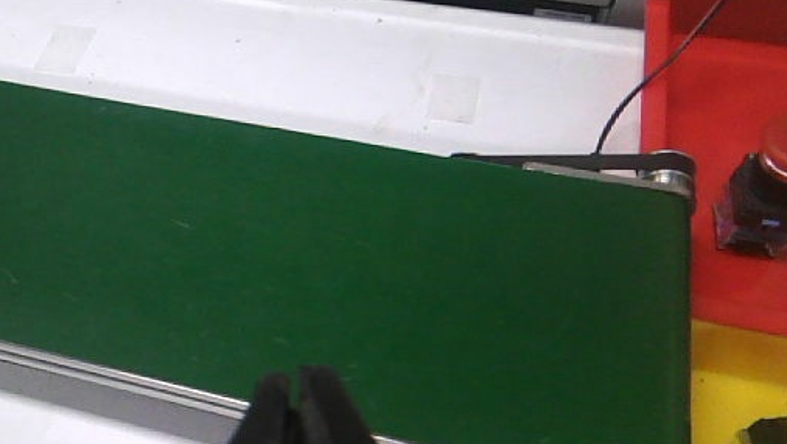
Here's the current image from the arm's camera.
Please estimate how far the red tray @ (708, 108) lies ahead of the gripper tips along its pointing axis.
around 14.5in
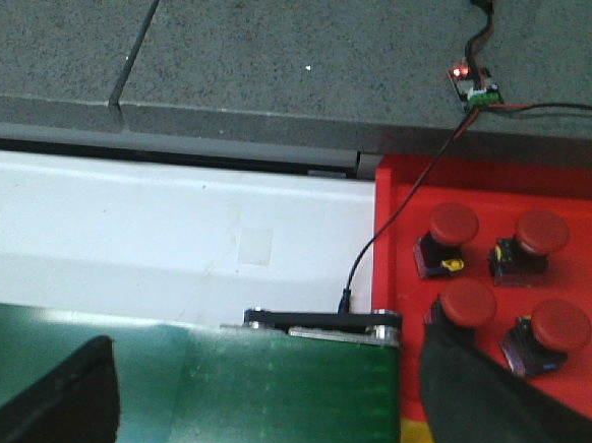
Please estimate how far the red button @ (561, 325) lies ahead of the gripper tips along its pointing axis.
around 7.8in
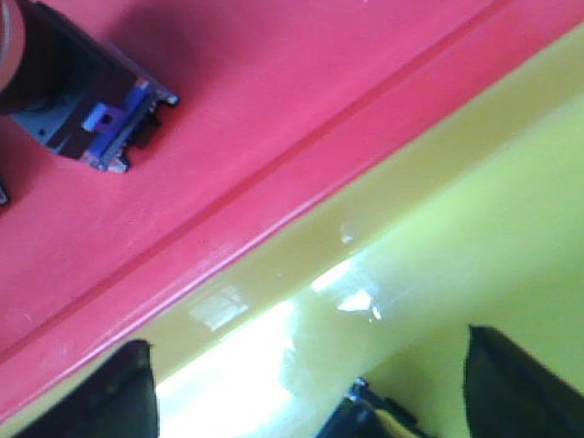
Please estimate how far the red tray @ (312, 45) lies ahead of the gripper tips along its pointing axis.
around 3.9in
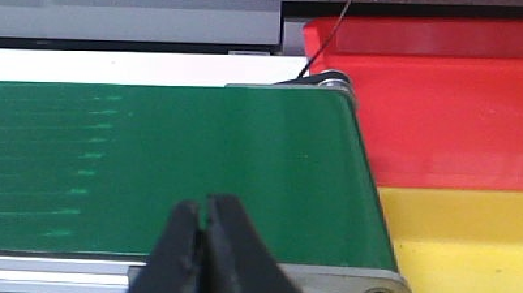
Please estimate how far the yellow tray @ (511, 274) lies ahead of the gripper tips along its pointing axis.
around 7.5in
